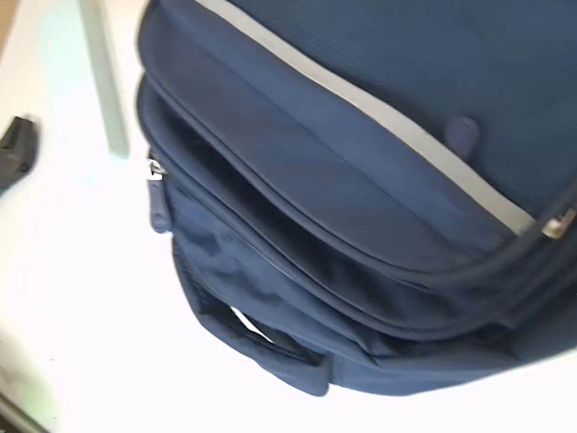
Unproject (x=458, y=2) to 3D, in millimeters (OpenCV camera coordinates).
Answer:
(84, -97, 195)

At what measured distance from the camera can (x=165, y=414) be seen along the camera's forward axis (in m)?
0.342

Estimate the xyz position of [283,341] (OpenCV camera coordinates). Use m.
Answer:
(-0.002, 0.075, 0.249)

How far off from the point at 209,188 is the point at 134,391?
0.230m

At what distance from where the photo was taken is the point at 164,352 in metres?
0.354

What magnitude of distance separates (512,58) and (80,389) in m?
0.432

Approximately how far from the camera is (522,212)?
162 millimetres

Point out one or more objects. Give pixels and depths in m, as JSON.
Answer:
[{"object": "bag", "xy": [426, 153], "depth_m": 0.185}]

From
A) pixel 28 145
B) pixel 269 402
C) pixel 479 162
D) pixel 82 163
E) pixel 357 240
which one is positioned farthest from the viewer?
pixel 28 145

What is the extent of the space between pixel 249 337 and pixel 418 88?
0.174m

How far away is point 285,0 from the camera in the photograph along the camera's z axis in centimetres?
24.5

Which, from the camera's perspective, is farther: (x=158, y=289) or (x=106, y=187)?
(x=106, y=187)

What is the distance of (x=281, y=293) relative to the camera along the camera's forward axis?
0.218 meters

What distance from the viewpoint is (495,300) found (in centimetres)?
16.9

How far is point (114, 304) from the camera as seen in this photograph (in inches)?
15.40

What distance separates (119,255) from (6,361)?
0.609 ft

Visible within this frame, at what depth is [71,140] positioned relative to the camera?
16.89 inches
